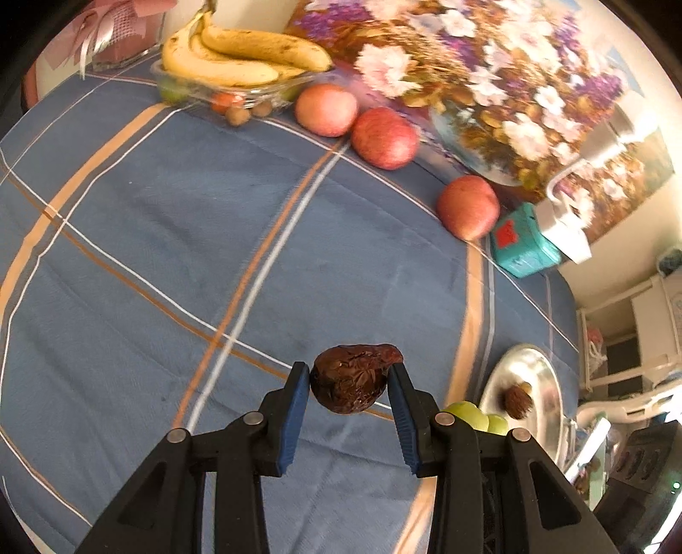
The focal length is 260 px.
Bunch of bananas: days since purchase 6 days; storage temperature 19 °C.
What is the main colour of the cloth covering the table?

The cloth is mainly blue.

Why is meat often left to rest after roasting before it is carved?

Resting helps the meat hold on to its juices when it is cut.

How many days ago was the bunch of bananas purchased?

The bunch of bananas was purchased 6 days ago.

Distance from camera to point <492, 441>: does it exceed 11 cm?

no

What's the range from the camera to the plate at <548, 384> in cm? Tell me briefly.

The plate at <548, 384> sits about 26.5 cm away.

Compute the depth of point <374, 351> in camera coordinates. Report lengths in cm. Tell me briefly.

Looks like 12.3 cm.

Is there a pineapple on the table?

No, there isn't.

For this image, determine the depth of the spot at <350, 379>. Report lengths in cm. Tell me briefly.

Around 10.7 cm.

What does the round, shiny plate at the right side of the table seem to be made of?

Metal

